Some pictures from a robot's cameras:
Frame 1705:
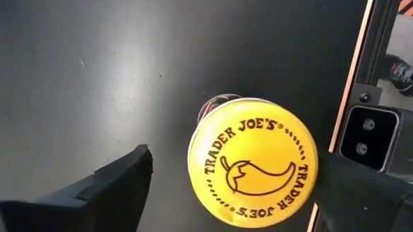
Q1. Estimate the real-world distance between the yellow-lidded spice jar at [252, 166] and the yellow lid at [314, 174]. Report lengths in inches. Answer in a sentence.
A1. Taking depth into account, the yellow-lidded spice jar at [252, 166] and the yellow lid at [314, 174] are 0.9 inches apart.

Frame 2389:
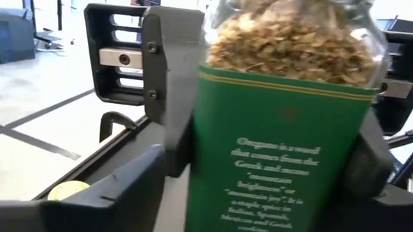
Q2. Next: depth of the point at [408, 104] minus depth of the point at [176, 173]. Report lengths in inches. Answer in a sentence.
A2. The difference in camera distance, the point at [408, 104] minus the point at [176, 173], is 2.5 inches.

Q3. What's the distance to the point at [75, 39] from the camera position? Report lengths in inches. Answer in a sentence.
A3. The point at [75, 39] has a depth from the camera of 142.3 inches.

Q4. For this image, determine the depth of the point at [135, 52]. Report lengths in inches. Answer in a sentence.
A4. From the viewpoint of this photo, the point at [135, 52] is 4.9 inches away.

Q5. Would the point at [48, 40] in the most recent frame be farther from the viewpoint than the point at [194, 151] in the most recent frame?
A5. yes

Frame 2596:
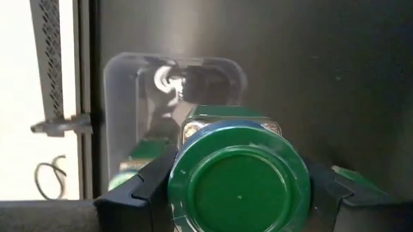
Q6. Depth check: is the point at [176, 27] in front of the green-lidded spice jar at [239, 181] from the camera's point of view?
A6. no

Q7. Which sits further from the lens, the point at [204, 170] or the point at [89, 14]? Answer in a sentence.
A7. Of the point at [89, 14] and the point at [204, 170], the camera is farther from the point at [89, 14].

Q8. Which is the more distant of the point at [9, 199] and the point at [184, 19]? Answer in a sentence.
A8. Of the point at [9, 199] and the point at [184, 19], the camera is farther from the point at [9, 199].

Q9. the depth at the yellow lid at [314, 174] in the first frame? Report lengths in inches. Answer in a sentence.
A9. The yellow lid at [314, 174] in the first frame lies at roughly 3.2 inches from the camera.

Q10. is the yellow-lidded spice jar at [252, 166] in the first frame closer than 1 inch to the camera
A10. no

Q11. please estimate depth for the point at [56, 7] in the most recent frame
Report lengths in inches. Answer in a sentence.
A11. The camera's distance to the point at [56, 7] in the most recent frame comes out to 10.8 inches.

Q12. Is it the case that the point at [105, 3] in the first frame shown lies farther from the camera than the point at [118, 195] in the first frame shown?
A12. yes

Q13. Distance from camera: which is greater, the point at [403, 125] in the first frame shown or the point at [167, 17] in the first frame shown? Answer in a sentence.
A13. Seen from the camera, of the point at [403, 125] in the first frame shown and the point at [167, 17] in the first frame shown the further one is the point at [167, 17] in the first frame shown.

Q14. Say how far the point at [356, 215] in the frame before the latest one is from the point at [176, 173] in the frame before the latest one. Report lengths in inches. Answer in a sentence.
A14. The distance separating the point at [356, 215] in the frame before the latest one and the point at [176, 173] in the frame before the latest one is roughly 2.1 inches.

